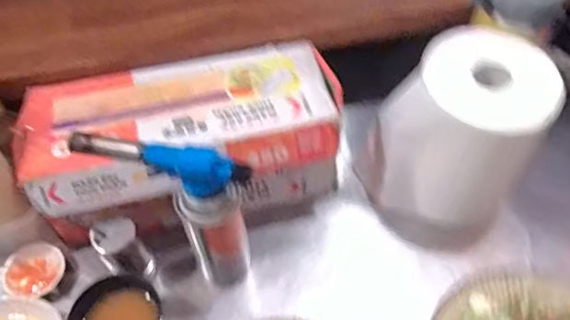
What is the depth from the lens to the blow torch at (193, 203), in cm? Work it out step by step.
Opposite edges: (74, 132), (234, 284)
True size across the line of sight: about 23.7 cm
Size in pixels = sqrt((234 - 74)^2 + (284 - 132)^2) = 221 px
Focal length: about 520 px
Distance = focal length * true size / size in pixels = 520 * 23.7 / 221 = 55.8 cm
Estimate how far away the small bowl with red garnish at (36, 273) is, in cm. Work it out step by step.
Opposite edges: (3, 269), (65, 269)
True size across the line of sight: about 7.5 cm
Size in pixels = 65 - 3 = 62 px
Distance = focal length * true size / size in pixels = 520 * 7.5 / 62 = 62.9 cm
